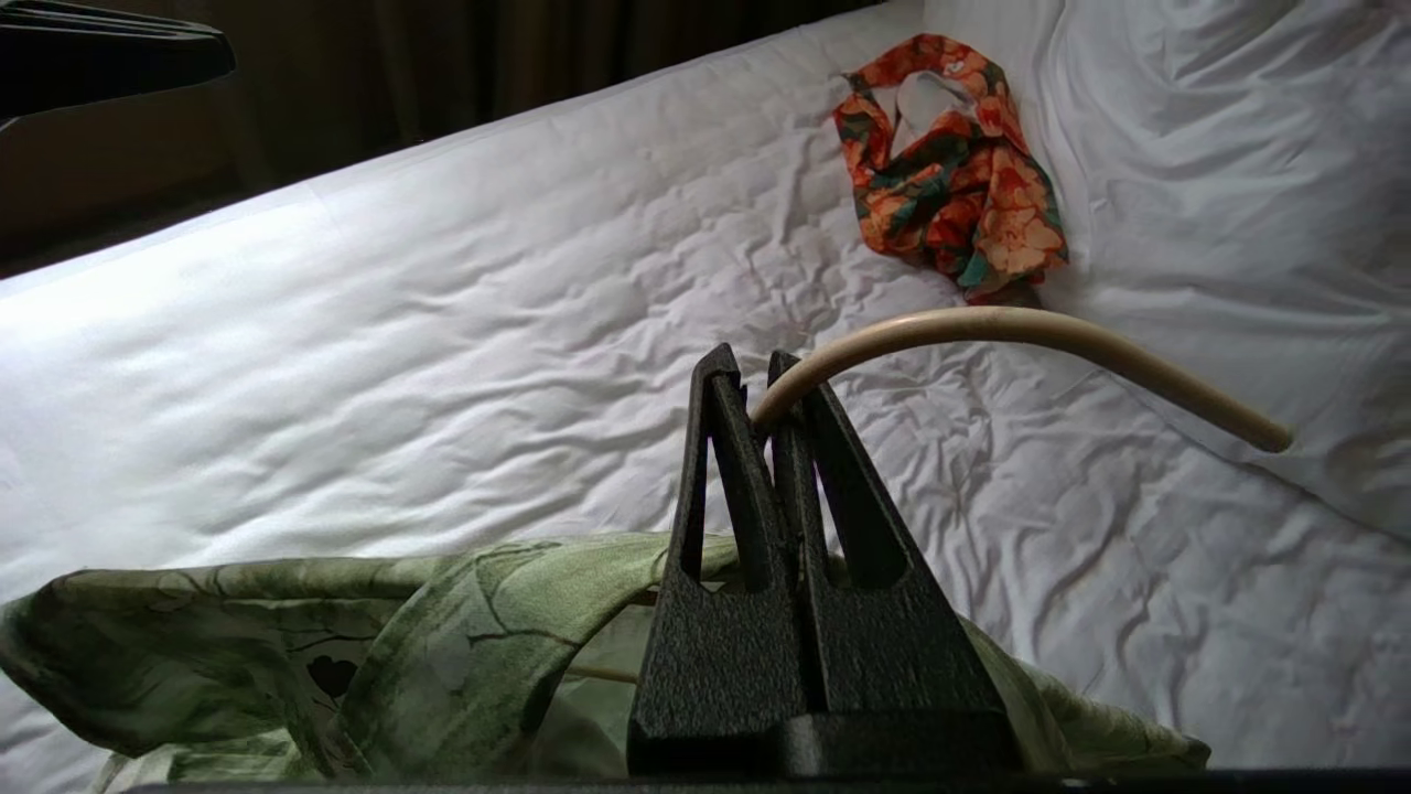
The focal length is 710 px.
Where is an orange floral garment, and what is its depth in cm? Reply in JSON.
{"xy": [957, 207], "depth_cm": 83.6}
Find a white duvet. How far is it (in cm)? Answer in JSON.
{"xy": [365, 371], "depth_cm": 65.6}
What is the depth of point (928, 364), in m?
0.810
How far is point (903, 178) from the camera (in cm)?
88.4
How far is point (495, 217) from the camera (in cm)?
78.2
